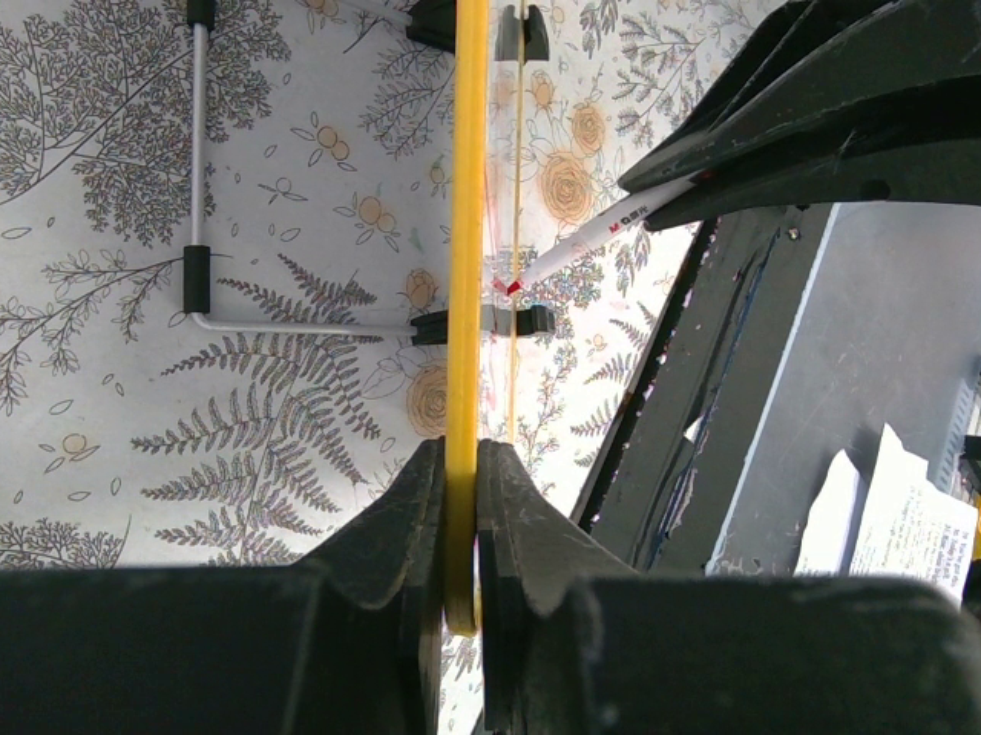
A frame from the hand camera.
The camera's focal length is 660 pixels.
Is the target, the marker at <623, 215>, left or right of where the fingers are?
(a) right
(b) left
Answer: a
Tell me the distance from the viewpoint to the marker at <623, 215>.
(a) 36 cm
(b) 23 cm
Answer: b
